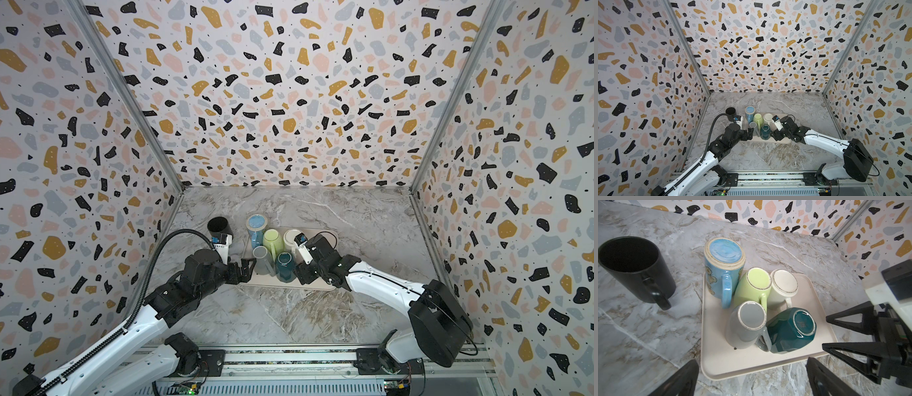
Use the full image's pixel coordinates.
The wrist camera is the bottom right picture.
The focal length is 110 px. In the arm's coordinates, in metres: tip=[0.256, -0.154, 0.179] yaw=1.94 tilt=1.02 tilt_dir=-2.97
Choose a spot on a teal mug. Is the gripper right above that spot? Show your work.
Teal mug: at (791, 330)
Spot straight below the gripper: (730, 367)
Error right in the image ≈ 0.089 m
Error up in the image ≈ 0.051 m
Image right, in the arm's axes = (cos(yaw), sin(yaw)) = (cos(1.94), sin(1.94)) = (-0.361, 0.933)
Image up, in the arm's axes = (-sin(yaw), cos(yaw)) = (-0.933, -0.361)
Move = error right * image right + error up * image up = 0.089 * (-0.361, 0.933) + 0.051 * (-0.933, -0.361) = (-0.080, 0.065) m
Target = tip + move = (0.256, -0.154) + (-0.080, 0.065) = (0.176, -0.089) m
Length of the move = sqrt((-0.080)^2 + 0.065^2) = 0.103 m
Lined up (within 0.02 m)? 0.103 >= 0.02, so no
